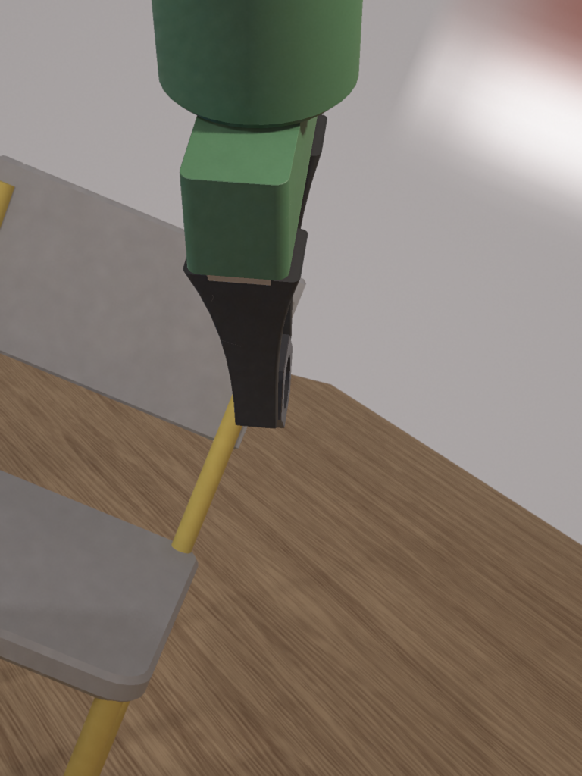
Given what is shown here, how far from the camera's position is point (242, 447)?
12.944 ft

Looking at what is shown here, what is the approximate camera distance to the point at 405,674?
2562 millimetres

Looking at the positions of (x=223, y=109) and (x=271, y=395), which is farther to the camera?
(x=271, y=395)

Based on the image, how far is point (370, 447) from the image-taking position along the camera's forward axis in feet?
15.770

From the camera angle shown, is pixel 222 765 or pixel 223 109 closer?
pixel 223 109

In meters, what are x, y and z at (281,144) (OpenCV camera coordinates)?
(-0.003, -0.066, 0.295)

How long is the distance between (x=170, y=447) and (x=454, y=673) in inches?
51.22

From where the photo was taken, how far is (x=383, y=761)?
211.3cm

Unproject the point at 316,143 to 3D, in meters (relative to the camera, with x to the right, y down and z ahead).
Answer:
(0.008, -0.081, 0.363)

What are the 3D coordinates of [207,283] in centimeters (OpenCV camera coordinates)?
(-2.5, -3.1, 32.0)

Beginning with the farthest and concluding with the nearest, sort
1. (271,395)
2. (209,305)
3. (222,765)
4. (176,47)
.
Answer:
1. (222,765)
2. (271,395)
3. (209,305)
4. (176,47)

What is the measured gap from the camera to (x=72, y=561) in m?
1.270

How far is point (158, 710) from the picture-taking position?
1.961 meters

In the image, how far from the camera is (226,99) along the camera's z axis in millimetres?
292

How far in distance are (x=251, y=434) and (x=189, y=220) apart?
3891 mm

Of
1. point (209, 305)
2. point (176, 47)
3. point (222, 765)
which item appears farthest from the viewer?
point (222, 765)

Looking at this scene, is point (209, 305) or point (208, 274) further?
point (209, 305)

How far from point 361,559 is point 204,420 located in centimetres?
192.3

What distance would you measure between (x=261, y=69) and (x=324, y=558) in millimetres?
2899

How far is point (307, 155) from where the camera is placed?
336 millimetres

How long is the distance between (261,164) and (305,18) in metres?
0.038

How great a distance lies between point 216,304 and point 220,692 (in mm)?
1894

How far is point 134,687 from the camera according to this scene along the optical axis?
107.0cm
